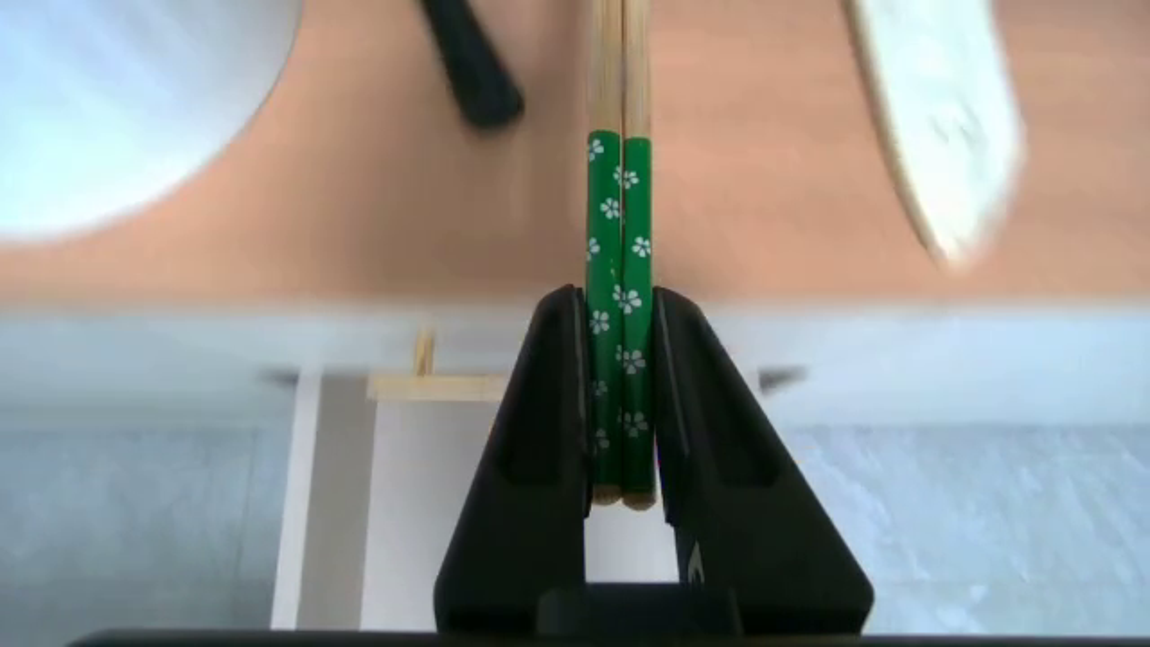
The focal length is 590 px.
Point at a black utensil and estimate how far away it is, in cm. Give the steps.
Pixel: (466, 65)
Edges: (445, 70), (496, 51)
Apparent span = sqrt((496 - 445)^2 + (70 - 51)^2) = 54 px
True span ≈ 1.8 cm
Depth = focal length * true span / apparent span = 590 * 1.8 / 54 = 19.7 cm
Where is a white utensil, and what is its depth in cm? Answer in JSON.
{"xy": [935, 124], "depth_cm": 19.8}
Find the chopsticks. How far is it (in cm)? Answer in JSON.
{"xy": [622, 214], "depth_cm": 15.0}
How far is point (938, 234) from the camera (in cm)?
18.8
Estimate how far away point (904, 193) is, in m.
0.194
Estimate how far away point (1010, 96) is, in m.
0.213
